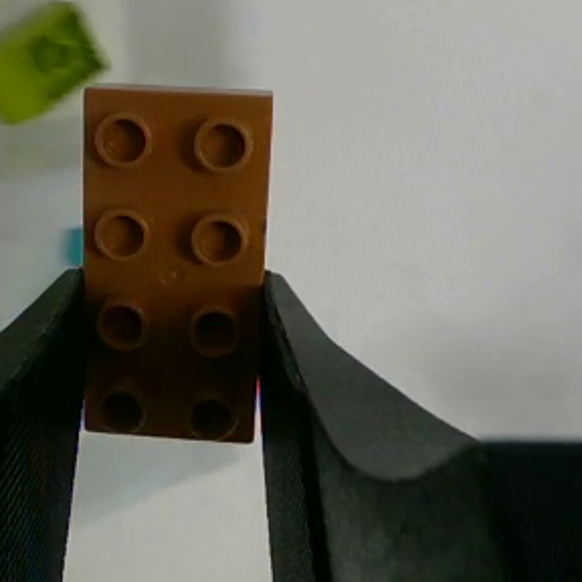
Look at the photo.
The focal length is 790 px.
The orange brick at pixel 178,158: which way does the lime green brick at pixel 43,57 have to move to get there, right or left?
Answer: right
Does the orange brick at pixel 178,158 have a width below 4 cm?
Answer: yes
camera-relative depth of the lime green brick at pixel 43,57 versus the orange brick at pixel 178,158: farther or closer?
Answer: farther
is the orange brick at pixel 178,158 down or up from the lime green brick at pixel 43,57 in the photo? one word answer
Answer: down
